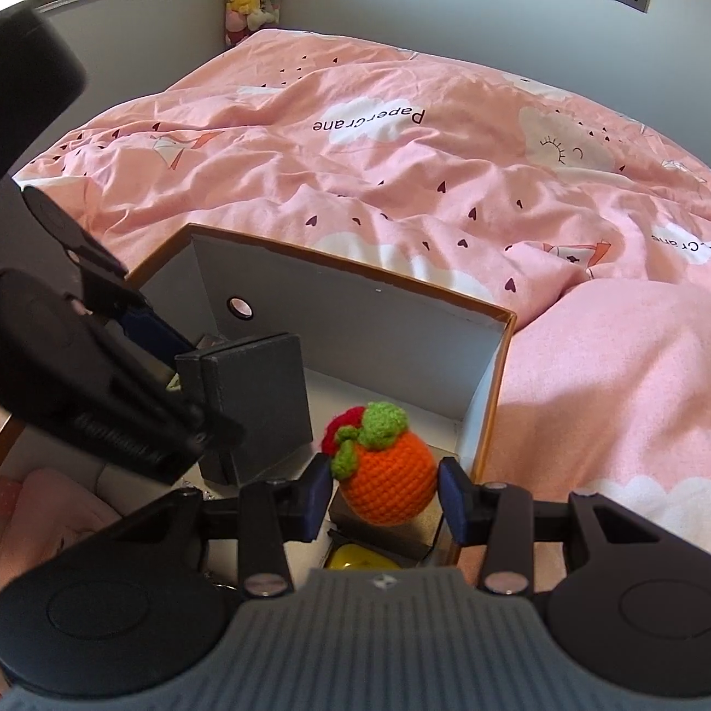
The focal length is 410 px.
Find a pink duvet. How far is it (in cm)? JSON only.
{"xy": [668, 378], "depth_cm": 21.3}
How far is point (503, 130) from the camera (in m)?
0.549
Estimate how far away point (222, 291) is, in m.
0.279
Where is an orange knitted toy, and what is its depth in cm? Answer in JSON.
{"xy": [383, 465], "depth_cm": 13.6}
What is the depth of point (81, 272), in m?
0.133
